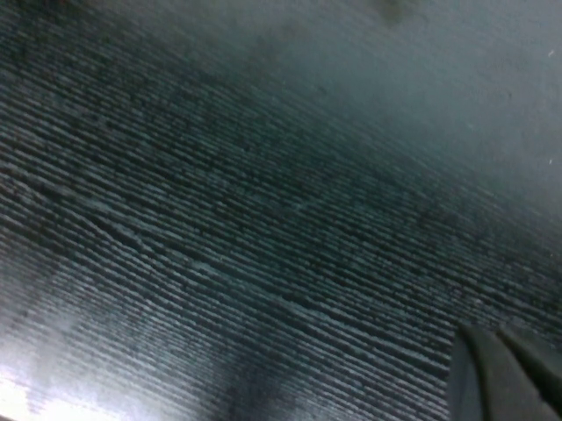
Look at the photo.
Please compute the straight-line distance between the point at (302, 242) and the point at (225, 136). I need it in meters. Around 0.084 meters
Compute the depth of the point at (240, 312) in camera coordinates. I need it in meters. Around 0.337 meters
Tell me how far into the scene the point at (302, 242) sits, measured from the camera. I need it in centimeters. Around 34.3 centimeters
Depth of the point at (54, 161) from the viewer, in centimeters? Around 32.0 centimeters
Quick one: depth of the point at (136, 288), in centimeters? Around 32.8 centimeters
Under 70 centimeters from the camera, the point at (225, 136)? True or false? True
